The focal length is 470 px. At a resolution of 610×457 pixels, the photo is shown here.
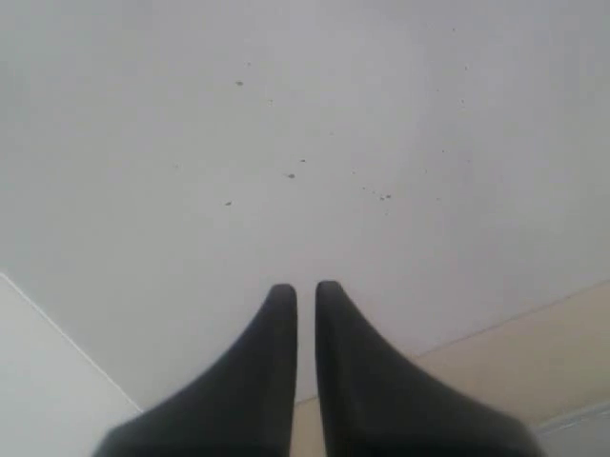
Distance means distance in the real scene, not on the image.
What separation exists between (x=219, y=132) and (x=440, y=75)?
0.934ft

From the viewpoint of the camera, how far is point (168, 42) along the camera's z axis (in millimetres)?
542

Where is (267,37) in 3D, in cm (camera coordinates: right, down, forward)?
(-4.1, -19.8, 54.8)

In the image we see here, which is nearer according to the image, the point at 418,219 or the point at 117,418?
the point at 418,219

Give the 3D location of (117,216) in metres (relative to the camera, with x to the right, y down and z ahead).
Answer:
(-0.249, 0.012, 0.636)

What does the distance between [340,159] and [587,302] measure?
0.473 m

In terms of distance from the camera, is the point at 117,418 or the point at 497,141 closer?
the point at 497,141

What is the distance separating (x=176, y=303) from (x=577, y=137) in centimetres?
61.0

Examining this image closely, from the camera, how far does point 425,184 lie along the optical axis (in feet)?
2.132

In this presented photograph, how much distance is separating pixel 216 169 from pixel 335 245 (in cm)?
20.3

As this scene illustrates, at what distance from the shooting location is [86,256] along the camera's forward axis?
659mm

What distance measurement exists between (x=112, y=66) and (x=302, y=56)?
0.221 m

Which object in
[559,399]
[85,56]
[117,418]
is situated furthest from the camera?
[117,418]

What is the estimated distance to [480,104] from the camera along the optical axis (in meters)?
0.605

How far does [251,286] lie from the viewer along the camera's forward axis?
0.704 m

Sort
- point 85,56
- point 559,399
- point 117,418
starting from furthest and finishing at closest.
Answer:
point 117,418
point 559,399
point 85,56

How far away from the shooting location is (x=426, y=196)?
659 mm

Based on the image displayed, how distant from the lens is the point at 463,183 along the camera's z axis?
0.653 metres

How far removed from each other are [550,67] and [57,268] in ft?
2.313

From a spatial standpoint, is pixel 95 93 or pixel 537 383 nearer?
pixel 95 93

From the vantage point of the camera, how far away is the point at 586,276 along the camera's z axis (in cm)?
74.7

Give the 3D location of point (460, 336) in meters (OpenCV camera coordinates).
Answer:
(0.263, 0.216, 0.787)

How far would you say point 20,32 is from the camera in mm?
524
